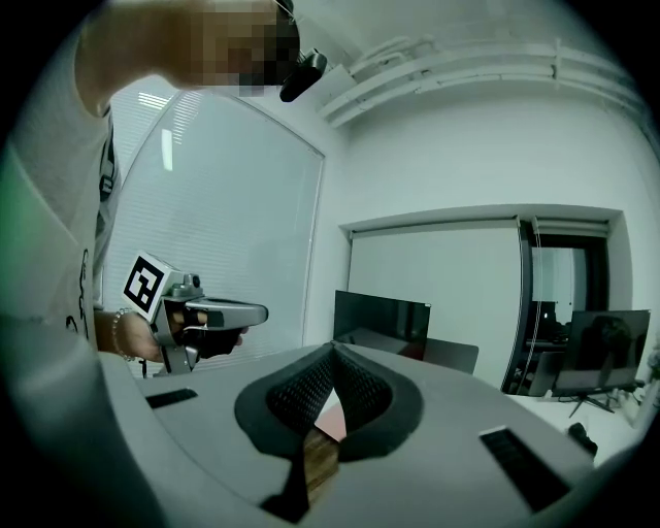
20 inches: is the spot at pixel column 223, row 228 farther than that from the camera?
Answer: Yes
Which is closer to the camera if you compare the spot at pixel column 274, row 266 and the spot at pixel column 239, row 258? Answer in a sentence.
Answer: That would be the spot at pixel column 239, row 258.
From where this photo was taken, how far away is the spot at pixel column 213, row 196 in inches? Tell me briefly.
Answer: 28 inches or so.
What's farther from the viewpoint: the spot at pixel column 408, row 170 or the spot at pixel column 296, row 361? Answer in a sentence.
Answer: The spot at pixel column 408, row 170 is further.
Work out how far the spot at pixel column 296, row 361 is from the spot at pixel column 239, row 258. Give it in inches. Tell me briefly.
Answer: Straight line: 37 inches.
Compute the norm of the vector from the spot at pixel column 213, row 196 to the spot at pixel column 279, row 206. Give it in inches. Answer in a sentence.
Answer: They're about 17 inches apart.
Give me the depth of the spot at pixel column 279, row 206. Give it in inches. Tell me briefly.
Answer: Looks like 41 inches.
